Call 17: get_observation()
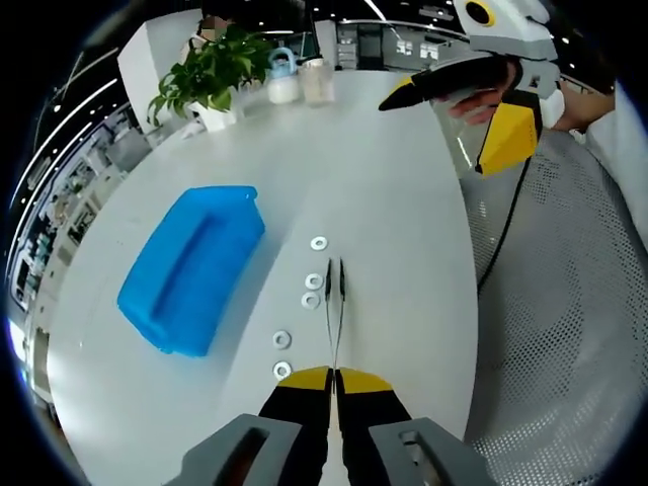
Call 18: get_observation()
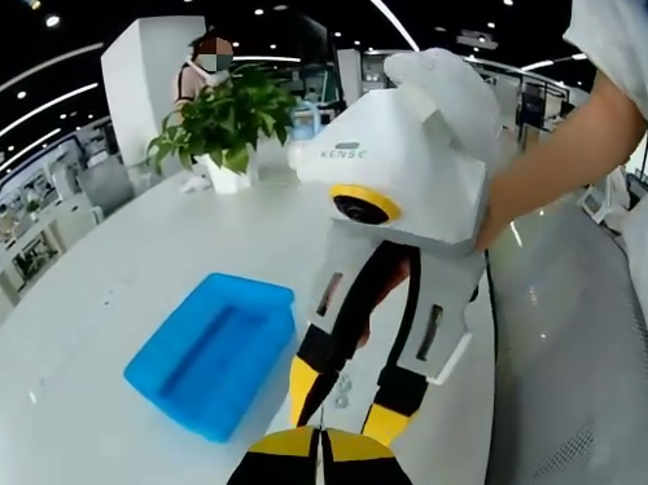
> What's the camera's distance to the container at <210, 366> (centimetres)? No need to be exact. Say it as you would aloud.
twenty-six centimetres
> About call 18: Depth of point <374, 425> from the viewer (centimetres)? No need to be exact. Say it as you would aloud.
twelve centimetres
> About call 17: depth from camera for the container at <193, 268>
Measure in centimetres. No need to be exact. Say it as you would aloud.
twenty-one centimetres
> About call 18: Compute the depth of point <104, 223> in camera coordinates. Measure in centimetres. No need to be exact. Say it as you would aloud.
seventy-eight centimetres
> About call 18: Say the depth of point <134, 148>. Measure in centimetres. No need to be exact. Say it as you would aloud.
two hundred fifty centimetres
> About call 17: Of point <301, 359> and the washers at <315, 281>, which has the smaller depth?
point <301, 359>
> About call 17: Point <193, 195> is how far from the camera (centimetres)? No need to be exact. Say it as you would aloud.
twenty-two centimetres
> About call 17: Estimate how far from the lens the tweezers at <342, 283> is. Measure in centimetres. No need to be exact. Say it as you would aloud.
nineteen centimetres
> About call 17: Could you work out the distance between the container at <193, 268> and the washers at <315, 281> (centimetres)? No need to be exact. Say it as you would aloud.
fifteen centimetres
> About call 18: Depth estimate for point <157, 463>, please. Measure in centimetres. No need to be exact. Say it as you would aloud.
sixteen centimetres
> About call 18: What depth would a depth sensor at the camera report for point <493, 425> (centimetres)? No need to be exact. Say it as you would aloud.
seventeen centimetres
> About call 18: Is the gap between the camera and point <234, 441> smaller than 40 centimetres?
yes
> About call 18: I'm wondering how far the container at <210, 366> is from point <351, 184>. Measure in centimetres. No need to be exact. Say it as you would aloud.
twenty-seven centimetres
